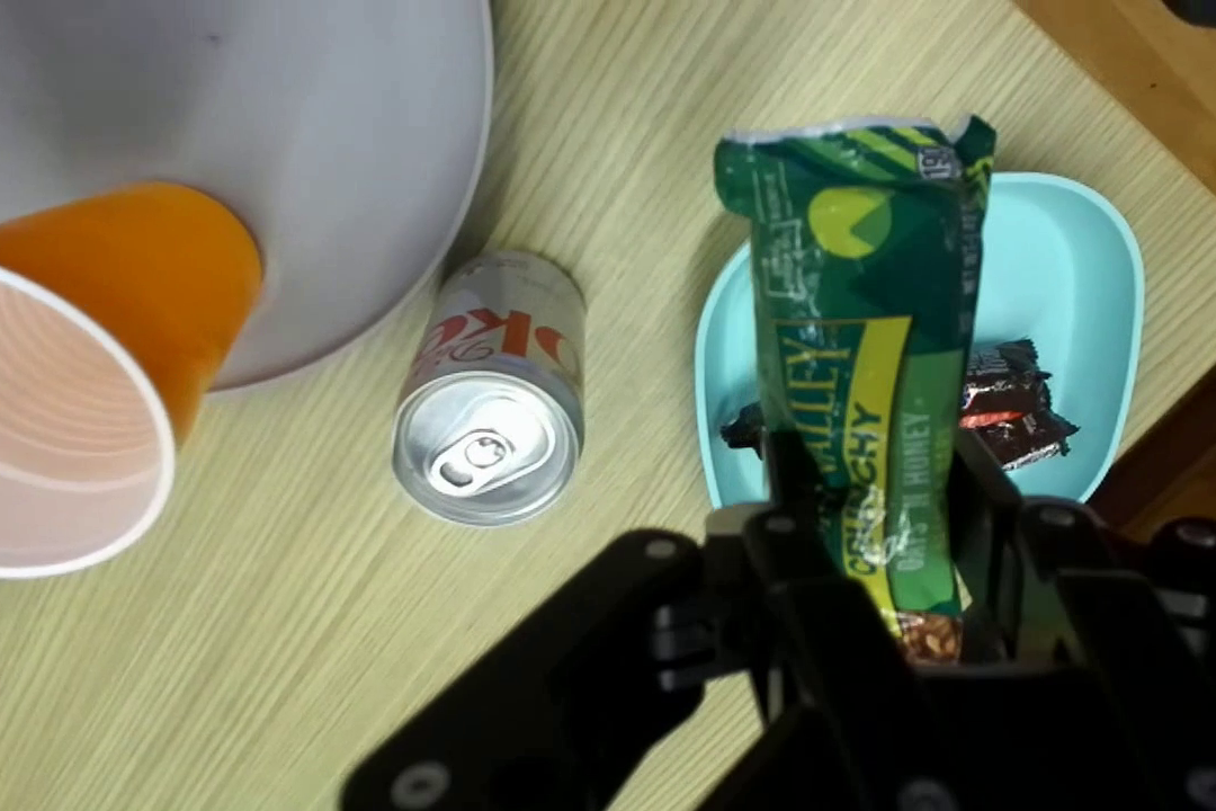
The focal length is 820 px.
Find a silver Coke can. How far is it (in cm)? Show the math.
Position in the image: (492, 395)
Endpoints: (410, 371), (581, 406)
Span in the image = sqrt((581 - 410)^2 + (406 - 371)^2) = 175 px
Real span ≈ 5.0 cm
Distance = focal length * real span / span in the image = 820 * 5.0 / 175 = 23.4 cm
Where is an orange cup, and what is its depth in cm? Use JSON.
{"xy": [126, 268], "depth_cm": 22.0}
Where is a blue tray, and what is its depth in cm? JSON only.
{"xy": [1062, 274], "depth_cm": 35.5}
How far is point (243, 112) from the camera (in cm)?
28.0
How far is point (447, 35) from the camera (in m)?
0.273
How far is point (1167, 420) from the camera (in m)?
1.305
